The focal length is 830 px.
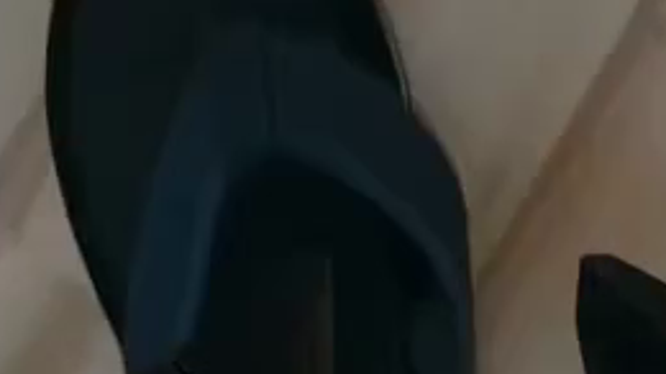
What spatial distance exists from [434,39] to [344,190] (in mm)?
68

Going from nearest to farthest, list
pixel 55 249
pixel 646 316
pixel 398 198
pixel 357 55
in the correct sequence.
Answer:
pixel 646 316 < pixel 398 198 < pixel 357 55 < pixel 55 249

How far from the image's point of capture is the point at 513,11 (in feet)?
0.758

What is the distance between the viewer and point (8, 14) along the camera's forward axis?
0.275m

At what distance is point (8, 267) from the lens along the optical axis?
27.9 cm

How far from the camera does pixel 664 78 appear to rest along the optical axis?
0.221 meters

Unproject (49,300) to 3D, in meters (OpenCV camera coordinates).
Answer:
(-0.091, 0.037, 0.275)

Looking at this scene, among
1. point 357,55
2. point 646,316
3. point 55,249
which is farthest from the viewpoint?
point 55,249

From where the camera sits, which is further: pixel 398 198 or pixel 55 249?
pixel 55 249

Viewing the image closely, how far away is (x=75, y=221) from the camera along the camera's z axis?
25.6cm

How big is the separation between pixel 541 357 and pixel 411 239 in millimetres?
68

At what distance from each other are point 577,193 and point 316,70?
0.082m

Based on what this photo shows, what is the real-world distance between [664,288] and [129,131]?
180 mm

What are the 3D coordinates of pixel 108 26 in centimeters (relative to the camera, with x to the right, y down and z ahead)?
(-6.5, -4.7, 24.3)

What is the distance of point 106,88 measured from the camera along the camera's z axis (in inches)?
9.61

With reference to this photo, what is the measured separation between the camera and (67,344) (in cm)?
27.4

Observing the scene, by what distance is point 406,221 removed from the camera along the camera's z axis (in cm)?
19.3

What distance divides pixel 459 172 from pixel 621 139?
0.150 ft

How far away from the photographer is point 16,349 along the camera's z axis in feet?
0.916

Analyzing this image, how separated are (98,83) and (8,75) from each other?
5.0cm

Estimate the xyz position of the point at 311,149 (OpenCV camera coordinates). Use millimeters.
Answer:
(-5, -9, 190)

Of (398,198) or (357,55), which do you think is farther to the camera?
(357,55)
